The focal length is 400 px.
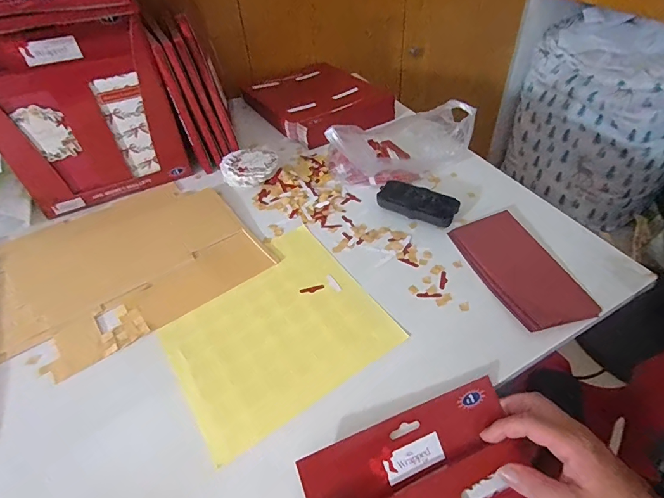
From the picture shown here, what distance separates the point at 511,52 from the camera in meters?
1.239

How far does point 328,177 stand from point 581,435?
463 mm

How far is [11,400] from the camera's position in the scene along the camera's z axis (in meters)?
0.399

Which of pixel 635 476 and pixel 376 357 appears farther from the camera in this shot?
pixel 376 357

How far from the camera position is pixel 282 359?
41.2cm

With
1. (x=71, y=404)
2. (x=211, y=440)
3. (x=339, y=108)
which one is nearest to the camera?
(x=211, y=440)

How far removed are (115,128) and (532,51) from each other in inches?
49.59

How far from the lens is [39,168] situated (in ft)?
1.746

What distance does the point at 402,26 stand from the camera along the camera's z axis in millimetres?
970

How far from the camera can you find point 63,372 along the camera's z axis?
0.419 m

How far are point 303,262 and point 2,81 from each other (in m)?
0.387

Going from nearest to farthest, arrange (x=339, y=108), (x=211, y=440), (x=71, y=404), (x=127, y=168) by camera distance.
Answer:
(x=211, y=440)
(x=71, y=404)
(x=127, y=168)
(x=339, y=108)

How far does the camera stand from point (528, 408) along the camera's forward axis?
34.4 centimetres

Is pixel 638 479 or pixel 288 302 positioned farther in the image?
pixel 288 302

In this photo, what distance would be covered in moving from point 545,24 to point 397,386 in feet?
4.254

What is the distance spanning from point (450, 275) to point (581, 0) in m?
1.125

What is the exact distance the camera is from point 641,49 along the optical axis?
1027mm

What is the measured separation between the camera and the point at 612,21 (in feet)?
3.498

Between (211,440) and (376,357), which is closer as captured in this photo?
(211,440)

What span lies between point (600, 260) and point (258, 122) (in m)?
0.603

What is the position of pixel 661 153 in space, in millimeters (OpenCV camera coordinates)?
(955, -277, 1072)

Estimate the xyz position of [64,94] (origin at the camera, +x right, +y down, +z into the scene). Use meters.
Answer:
(-0.319, -0.185, 0.504)

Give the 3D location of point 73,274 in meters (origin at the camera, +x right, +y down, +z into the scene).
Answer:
(-0.307, 0.031, 0.499)
